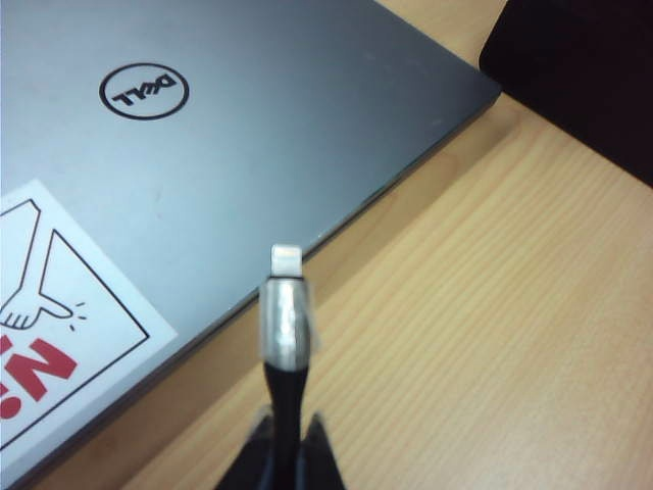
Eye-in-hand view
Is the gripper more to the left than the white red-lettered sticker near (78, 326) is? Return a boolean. false
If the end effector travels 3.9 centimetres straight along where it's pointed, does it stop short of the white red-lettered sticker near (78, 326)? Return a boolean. true
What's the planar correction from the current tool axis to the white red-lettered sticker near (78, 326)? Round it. The gripper should go 8 centimetres to the left and 2 centimetres down.
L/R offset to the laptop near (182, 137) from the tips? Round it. It comes to 6 centimetres to the left.
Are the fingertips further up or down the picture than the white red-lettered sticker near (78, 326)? In the picture, the fingertips appear further down.
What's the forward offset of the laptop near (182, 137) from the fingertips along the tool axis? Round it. 14 centimetres along the approach axis.
